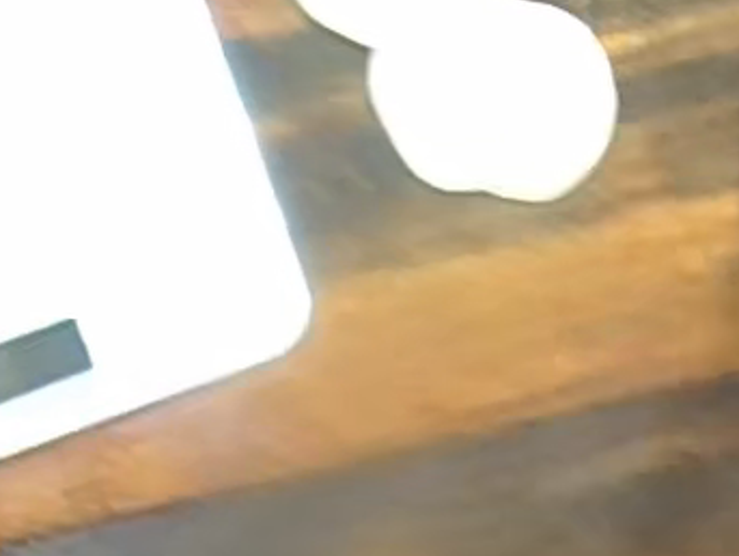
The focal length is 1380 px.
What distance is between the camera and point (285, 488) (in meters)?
0.521

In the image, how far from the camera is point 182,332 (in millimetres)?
499

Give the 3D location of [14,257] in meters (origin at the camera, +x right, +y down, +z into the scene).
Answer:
(-0.124, -0.007, 0.489)

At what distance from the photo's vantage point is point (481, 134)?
1.725ft

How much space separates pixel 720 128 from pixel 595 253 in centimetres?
7.0

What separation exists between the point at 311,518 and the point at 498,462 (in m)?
0.074

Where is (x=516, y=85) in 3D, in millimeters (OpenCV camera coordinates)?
(56, -74, 527)

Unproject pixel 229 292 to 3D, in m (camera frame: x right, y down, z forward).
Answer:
(-0.050, 0.005, 0.499)

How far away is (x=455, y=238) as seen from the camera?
52.8 cm

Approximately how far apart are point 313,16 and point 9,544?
0.725 feet

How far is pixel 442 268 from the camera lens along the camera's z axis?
528mm

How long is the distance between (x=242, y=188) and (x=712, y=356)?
0.193 meters

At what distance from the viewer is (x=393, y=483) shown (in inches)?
20.74

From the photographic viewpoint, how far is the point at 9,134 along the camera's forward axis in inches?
19.28

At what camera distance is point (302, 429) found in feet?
1.728

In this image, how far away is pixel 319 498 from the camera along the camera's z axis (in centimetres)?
52.2

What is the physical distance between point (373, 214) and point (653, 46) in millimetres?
129

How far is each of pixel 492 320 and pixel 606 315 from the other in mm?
45
